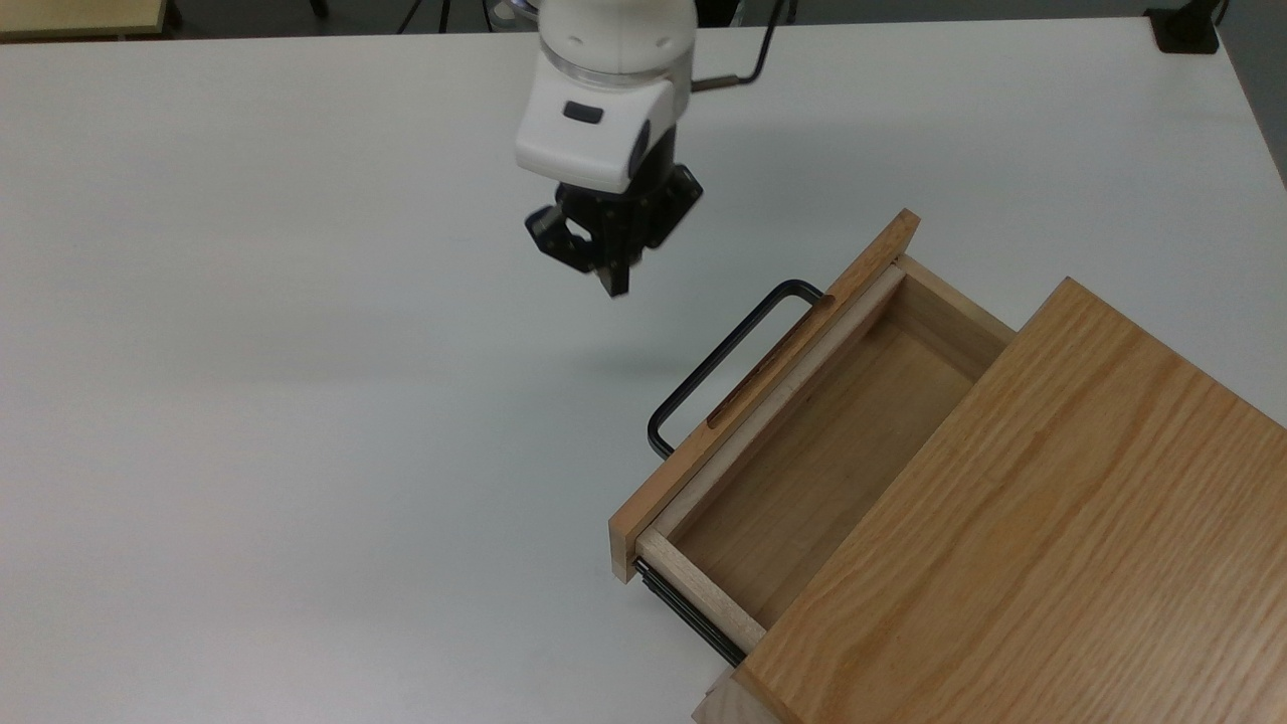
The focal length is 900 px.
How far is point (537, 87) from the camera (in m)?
0.485
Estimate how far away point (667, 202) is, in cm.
63.5
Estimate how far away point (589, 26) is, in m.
0.456
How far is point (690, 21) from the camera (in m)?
0.478
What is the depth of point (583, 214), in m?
0.591
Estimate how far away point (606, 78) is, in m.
0.476
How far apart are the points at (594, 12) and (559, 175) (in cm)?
8.4
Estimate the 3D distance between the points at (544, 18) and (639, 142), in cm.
8.2
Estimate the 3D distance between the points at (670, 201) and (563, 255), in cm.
8.6
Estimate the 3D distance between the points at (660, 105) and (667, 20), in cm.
4.5
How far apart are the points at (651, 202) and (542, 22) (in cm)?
15.2
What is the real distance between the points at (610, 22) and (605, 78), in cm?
3.2
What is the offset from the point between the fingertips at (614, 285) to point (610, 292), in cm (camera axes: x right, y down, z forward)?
-0.3, 0.6, -0.9
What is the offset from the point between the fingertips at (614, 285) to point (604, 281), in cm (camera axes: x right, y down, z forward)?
-0.7, -0.1, -2.1
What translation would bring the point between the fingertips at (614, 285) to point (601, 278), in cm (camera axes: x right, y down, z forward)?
-0.9, -0.3, -2.5
